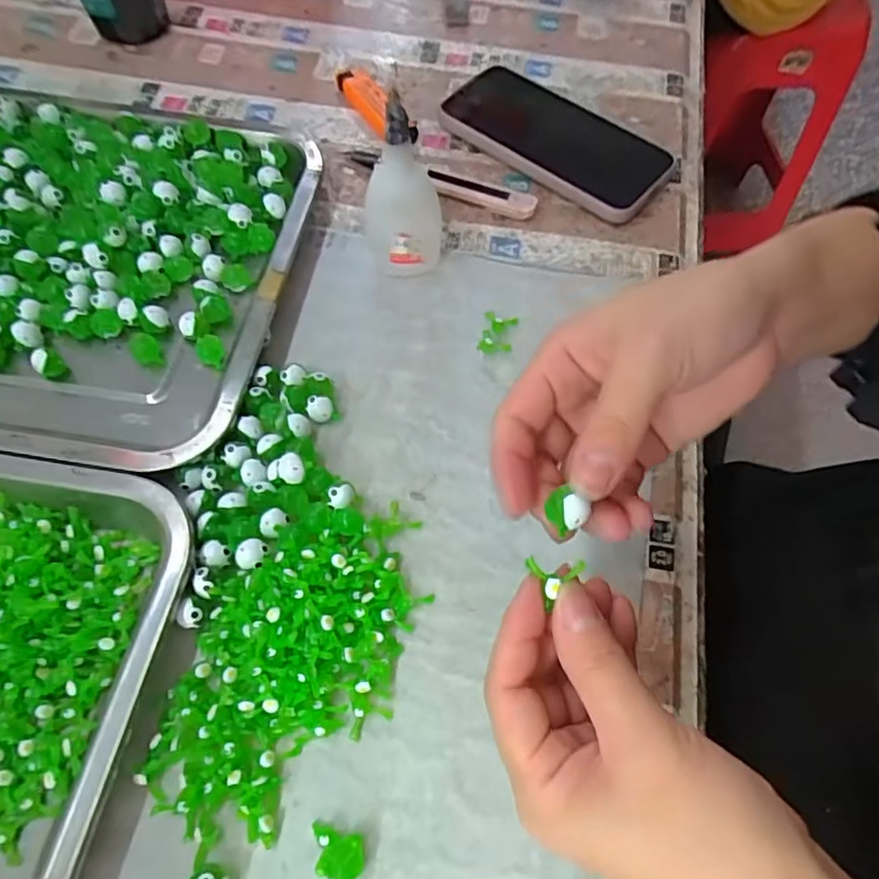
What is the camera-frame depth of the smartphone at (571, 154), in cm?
42.4
